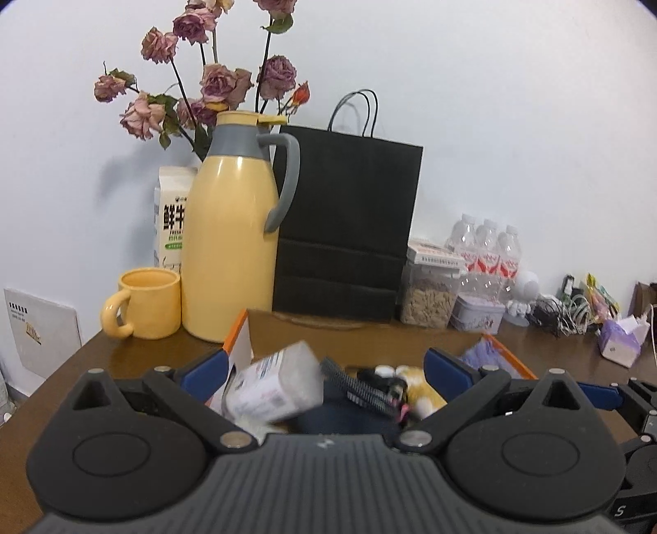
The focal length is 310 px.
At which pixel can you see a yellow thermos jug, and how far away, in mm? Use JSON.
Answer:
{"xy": [227, 247], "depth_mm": 369}

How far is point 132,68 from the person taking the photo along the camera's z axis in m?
0.494

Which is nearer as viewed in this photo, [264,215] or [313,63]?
[264,215]

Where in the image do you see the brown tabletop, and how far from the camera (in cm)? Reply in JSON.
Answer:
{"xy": [123, 353], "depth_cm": 32.2}

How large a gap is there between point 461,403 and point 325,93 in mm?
628

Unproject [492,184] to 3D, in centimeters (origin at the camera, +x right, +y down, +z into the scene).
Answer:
(38.5, -20.9, 61.5)

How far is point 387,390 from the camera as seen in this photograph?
236mm

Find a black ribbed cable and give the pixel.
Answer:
(357,387)

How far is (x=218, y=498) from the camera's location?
4.0 centimetres

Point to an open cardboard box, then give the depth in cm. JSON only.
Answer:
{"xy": [240, 349], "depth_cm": 30.9}

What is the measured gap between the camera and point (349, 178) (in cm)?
50.1

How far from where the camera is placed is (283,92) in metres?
0.401

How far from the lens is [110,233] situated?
60.3cm

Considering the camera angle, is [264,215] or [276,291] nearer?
[264,215]

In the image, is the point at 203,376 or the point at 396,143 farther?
the point at 396,143

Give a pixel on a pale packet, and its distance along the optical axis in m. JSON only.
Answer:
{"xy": [275, 387], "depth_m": 0.227}

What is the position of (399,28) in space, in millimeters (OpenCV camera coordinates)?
(162, -548, 505)

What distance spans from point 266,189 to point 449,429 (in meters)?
0.364

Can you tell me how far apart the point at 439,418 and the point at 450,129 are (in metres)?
0.666

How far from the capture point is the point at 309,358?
0.869 ft

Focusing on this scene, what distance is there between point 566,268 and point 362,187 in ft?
2.177

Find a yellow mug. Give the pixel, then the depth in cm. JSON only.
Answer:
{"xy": [145, 302], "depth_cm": 35.2}

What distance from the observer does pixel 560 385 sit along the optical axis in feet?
0.238
